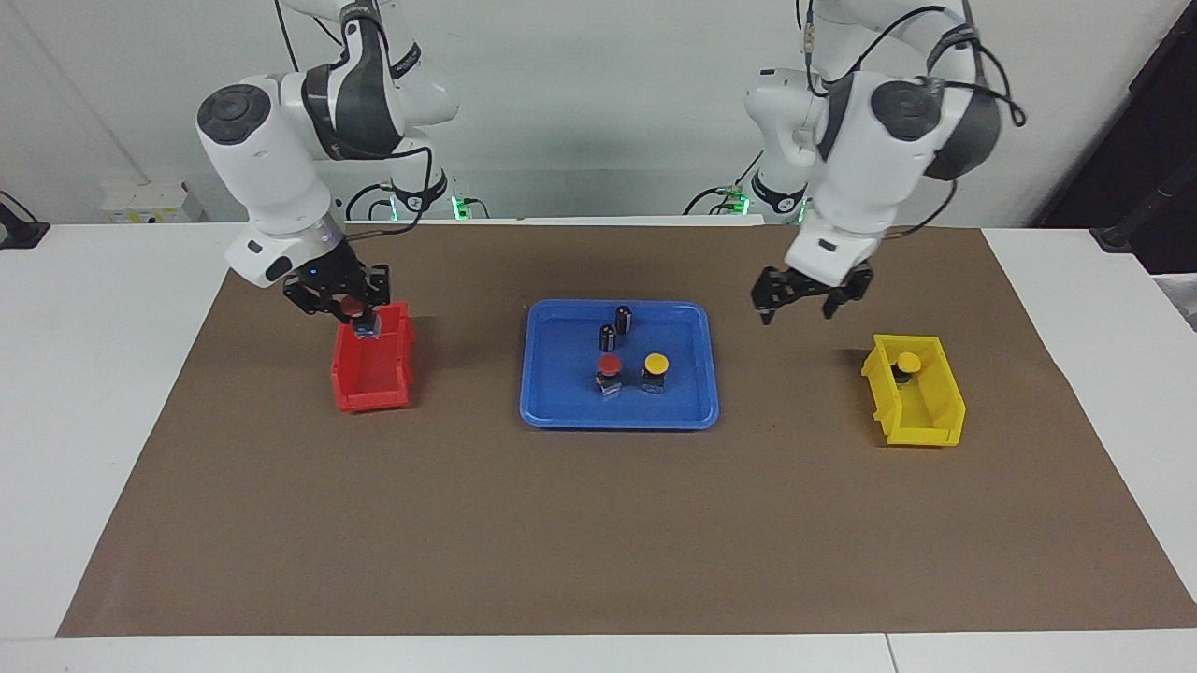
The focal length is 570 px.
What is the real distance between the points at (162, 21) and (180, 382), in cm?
106.2
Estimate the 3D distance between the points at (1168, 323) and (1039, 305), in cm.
25.0
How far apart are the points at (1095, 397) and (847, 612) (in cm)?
64.6
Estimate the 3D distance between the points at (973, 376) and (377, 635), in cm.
107.0
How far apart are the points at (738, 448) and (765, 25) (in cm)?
118.6
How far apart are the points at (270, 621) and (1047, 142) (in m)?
2.428
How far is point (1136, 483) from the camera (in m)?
0.932
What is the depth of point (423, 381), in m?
1.011
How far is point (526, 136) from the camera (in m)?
1.773
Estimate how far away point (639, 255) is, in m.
1.199
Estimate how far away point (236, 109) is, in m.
0.527
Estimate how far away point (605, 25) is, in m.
1.514
